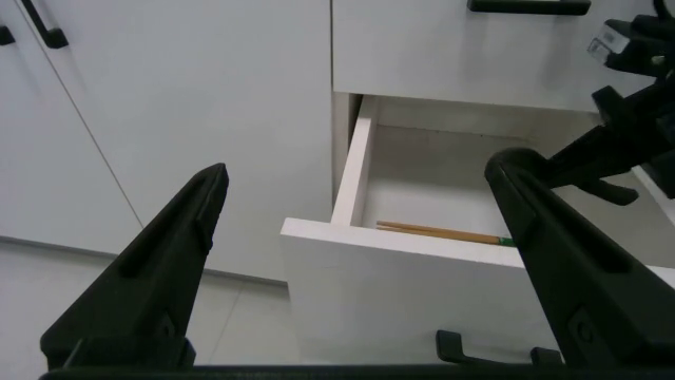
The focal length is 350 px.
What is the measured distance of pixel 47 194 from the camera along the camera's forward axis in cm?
62.3

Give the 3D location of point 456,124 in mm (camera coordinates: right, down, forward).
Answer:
(218, -122, 638)

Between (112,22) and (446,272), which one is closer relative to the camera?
(446,272)

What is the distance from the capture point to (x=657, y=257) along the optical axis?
0.328 m

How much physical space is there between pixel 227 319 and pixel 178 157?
724 mm

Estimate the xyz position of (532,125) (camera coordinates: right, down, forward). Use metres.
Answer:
(0.347, -0.116, 0.614)

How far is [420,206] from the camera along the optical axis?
1.679 ft

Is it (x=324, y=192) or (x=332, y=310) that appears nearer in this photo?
(x=332, y=310)

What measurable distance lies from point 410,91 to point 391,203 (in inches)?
7.24

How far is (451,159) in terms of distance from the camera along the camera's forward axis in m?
0.585

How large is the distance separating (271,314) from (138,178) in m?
0.674

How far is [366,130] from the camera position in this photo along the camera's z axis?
1.423ft

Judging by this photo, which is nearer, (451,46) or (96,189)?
(451,46)

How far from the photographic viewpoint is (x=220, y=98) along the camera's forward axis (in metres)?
0.429

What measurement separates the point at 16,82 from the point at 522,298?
665 mm

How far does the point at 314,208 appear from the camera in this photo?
0.526 meters

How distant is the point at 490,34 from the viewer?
336mm

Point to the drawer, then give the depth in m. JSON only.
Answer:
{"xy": [348, 173], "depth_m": 0.381}
